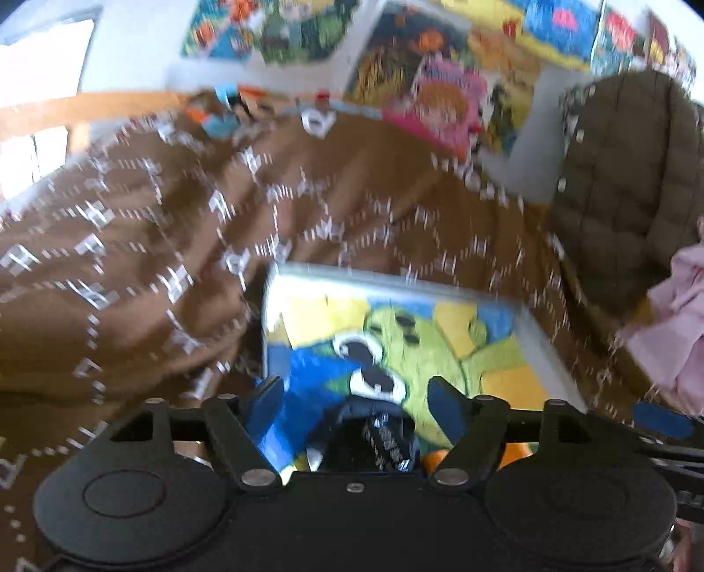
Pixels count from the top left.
Looking at this photo, what's the depth of the point at (312, 423)?
a: 23.9 cm
b: 44.3 cm
a
is the point at (504, 425) further away than 16 cm from cam
a: Yes
b: No
b
Quick one: the point at (591, 423) or the point at (410, 199), which is farther out from the camera?
a: the point at (410, 199)
b: the point at (591, 423)
a
